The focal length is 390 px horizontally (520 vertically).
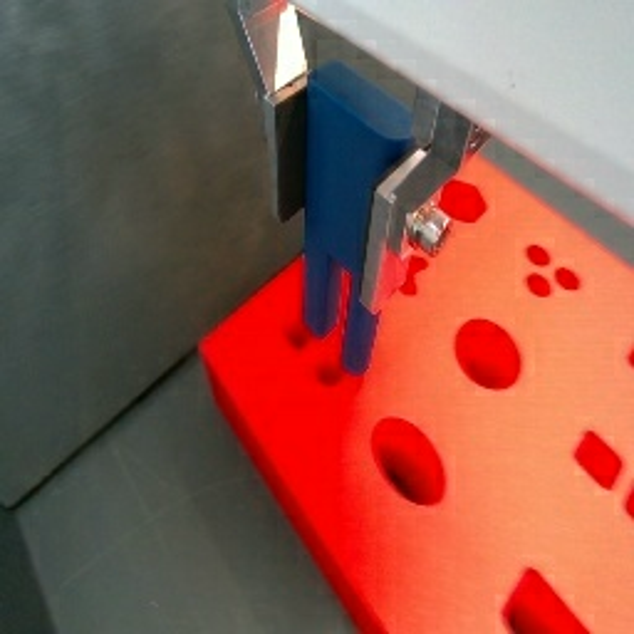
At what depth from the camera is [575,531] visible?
170 millimetres

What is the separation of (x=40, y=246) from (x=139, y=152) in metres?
0.069

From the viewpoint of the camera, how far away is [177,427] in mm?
242

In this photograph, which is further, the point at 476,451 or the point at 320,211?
the point at 476,451

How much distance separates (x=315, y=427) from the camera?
7.50 inches

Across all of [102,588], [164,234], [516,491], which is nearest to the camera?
[516,491]

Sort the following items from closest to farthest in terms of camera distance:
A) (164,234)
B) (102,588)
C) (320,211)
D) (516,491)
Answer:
(320,211)
(516,491)
(102,588)
(164,234)

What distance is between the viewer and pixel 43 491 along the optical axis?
0.728 ft

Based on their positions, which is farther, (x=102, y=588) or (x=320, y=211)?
(x=102, y=588)

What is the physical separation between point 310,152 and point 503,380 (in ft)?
0.521

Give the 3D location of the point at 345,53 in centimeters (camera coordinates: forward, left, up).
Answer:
(31.1, -2.9, 16.1)

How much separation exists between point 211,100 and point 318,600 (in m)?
0.239

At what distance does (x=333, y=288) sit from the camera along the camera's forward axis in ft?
0.579

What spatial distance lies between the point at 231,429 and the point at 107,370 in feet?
0.262

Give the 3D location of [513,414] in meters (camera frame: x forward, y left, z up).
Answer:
(0.195, -0.104, -0.036)

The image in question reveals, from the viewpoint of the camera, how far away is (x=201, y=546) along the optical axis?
211 mm

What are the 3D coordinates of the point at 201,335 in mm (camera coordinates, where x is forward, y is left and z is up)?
(265, 74, -8)

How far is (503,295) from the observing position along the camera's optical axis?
231 millimetres

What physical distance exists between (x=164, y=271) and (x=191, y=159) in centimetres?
5.8

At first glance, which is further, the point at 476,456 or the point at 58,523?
the point at 58,523

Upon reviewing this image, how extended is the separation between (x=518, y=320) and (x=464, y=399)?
57 mm

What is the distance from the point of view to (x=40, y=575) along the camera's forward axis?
0.663 feet

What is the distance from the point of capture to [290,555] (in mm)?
209
